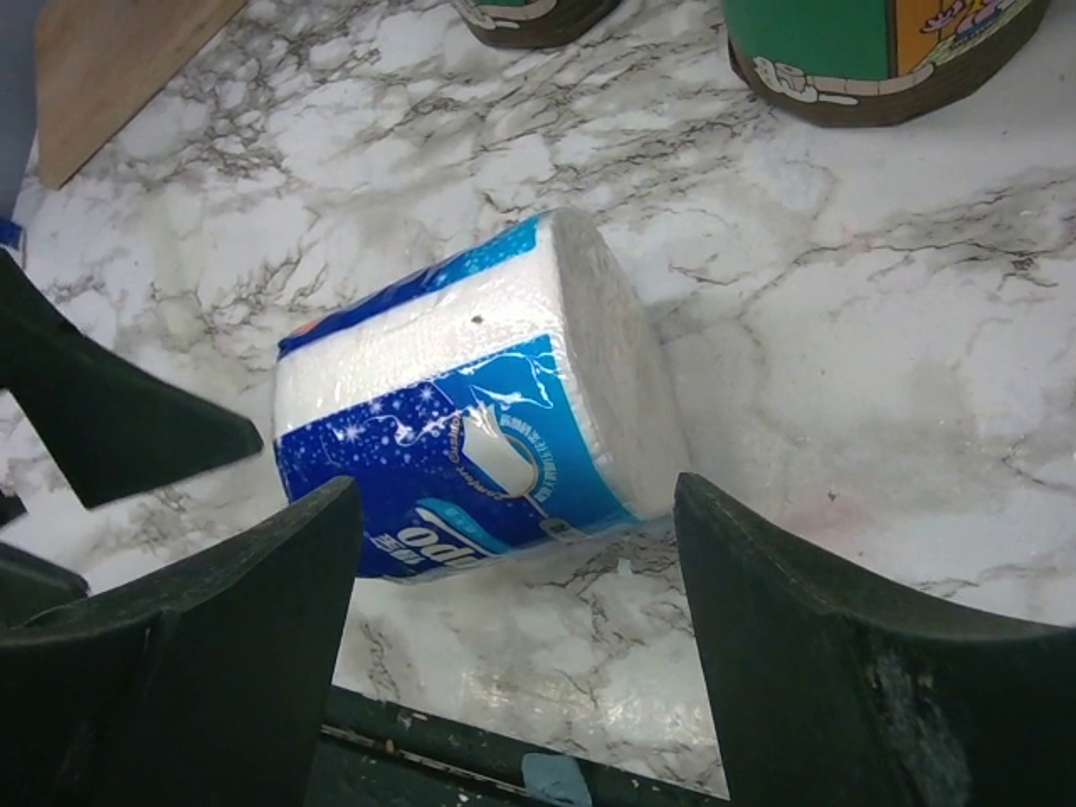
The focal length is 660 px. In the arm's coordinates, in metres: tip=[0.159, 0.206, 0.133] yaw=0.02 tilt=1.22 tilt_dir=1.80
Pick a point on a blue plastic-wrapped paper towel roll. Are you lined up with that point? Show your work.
Blue plastic-wrapped paper towel roll: pixel (491, 395)
Where the gripper would land if it went straight down: (589, 513)
Gap right in the image ≈ -0.016 m
Gap up in the image ≈ 0.029 m
Image right, in the arm's axes = (cos(yaw), sin(yaw)) = (cos(0.02), sin(0.02)) = (1.000, 0.020)
Image up, in the arm's axes = (-sin(yaw), cos(yaw)) = (-0.020, 1.000)
Move = gap right × image right + gap up × image up = -0.016 × (1.000, 0.020) + 0.029 × (-0.020, 1.000) = (-0.017, 0.029) m
Target = tip + move = (0.159, 0.206) + (-0.017, 0.029) = (0.142, 0.235) m
Length of the move = √((-0.017)² + 0.029²) = 0.034 m
Lined up (within 0.02 m)? 0.034 ≥ 0.02, so no
